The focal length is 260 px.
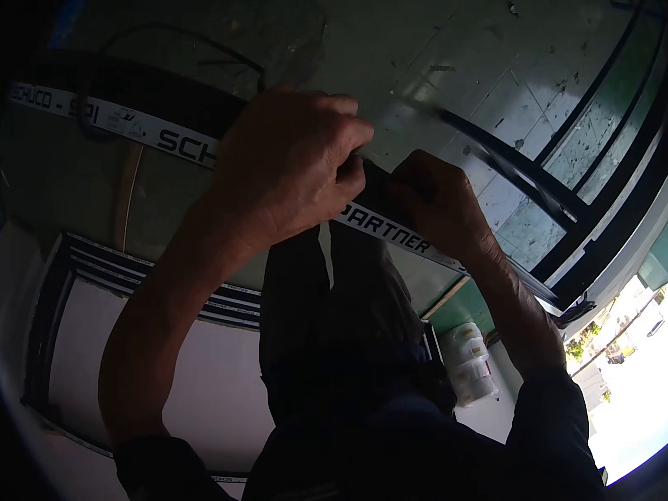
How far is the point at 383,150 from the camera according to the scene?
3.453ft

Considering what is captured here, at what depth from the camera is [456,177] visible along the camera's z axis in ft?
0.68

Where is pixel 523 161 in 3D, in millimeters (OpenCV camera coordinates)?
(598, -295, 624)

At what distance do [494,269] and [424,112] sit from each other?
99.3 cm

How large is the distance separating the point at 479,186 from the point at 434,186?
1.29 m

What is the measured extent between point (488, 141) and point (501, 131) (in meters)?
0.42

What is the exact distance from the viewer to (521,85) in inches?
32.82

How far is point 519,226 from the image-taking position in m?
1.55

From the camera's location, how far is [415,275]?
1968 mm

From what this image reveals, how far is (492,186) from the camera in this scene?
4.145 ft

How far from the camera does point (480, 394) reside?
189.0cm

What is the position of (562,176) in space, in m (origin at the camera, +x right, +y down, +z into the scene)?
(1.652, -0.558, 1.269)

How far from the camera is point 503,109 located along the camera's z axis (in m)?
0.94

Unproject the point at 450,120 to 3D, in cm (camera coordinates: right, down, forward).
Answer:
(50.6, -59.0, 96.1)

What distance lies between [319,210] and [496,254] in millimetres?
174

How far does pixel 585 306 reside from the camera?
3.12 metres

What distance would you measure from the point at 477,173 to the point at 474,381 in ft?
6.21
